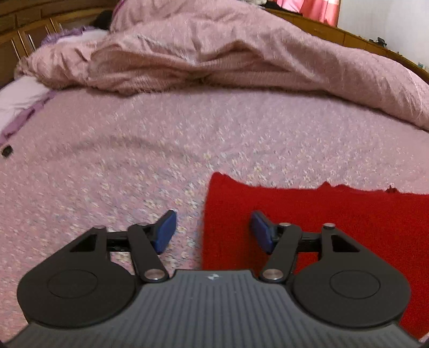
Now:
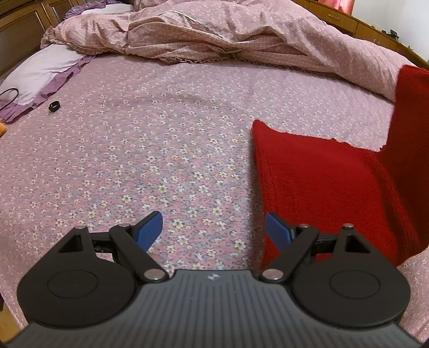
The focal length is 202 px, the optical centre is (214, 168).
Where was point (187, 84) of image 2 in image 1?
[139, 121]
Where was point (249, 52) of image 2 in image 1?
[219, 74]
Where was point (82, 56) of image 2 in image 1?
[48, 90]
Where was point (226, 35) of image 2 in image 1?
[191, 56]
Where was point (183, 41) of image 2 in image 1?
[142, 68]
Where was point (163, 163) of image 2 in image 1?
hidden
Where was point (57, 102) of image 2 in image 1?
[9, 147]
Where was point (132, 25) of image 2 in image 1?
[94, 54]
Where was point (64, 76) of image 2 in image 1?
[25, 114]
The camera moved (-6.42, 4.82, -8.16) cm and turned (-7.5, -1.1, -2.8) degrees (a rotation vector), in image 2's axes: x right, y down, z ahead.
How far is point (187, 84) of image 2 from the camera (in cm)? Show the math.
Same point in image 1: (139, 121)
Lens distortion: too large to triangulate
Depth by eye ≈ 40.8 cm
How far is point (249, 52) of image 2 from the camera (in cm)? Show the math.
Same point in image 1: (219, 74)
Lens distortion: too large to triangulate
Depth by eye ≈ 48.8 cm
